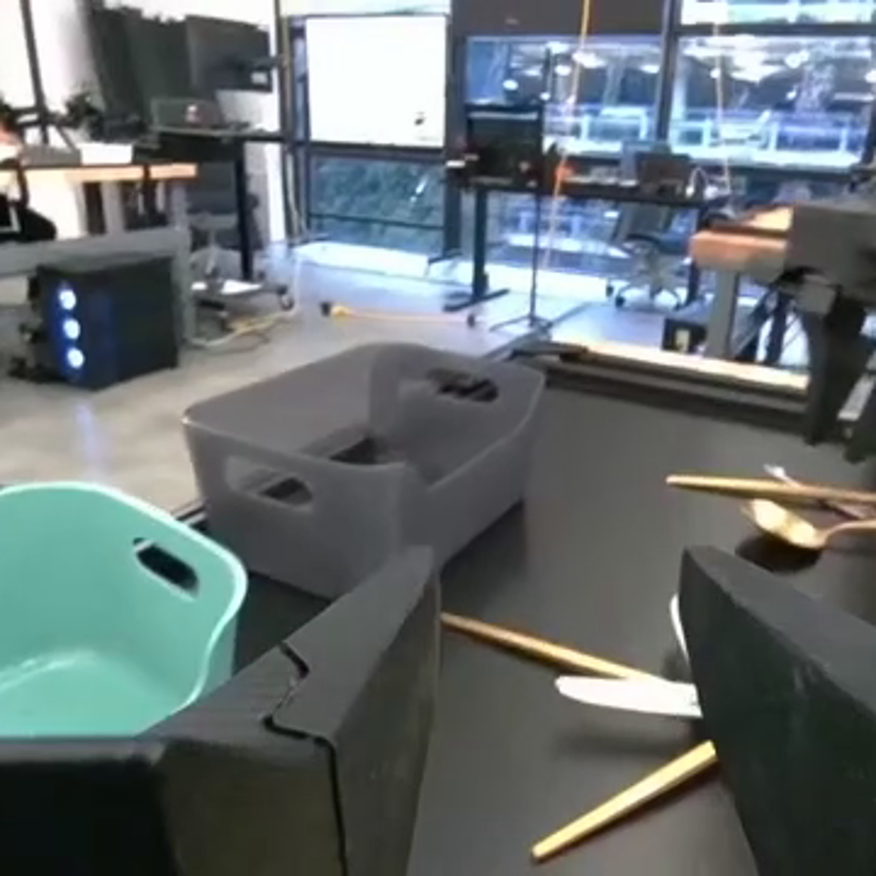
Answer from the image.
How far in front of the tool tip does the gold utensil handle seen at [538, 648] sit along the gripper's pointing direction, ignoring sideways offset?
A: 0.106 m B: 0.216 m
B
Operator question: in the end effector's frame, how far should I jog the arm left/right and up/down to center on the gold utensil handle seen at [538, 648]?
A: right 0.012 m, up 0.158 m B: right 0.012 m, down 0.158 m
B
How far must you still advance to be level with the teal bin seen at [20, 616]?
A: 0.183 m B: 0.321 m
A
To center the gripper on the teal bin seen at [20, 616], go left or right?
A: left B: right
A
